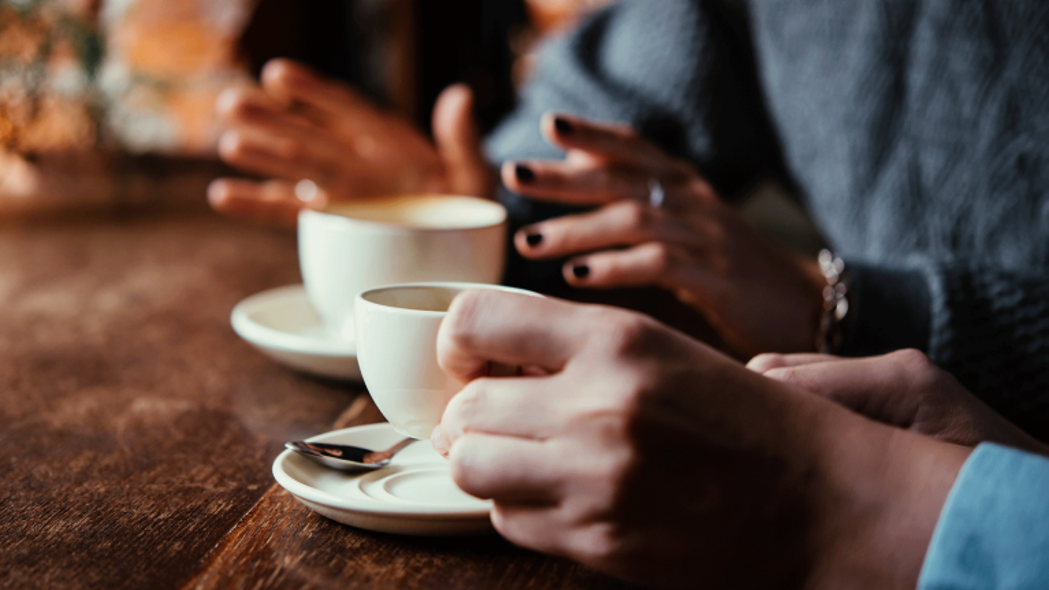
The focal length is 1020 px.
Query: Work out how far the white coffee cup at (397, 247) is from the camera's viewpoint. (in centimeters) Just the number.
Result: 43.8
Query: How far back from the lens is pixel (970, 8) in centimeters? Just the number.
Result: 57.3
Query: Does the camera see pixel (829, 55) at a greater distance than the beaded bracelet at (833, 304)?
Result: Yes
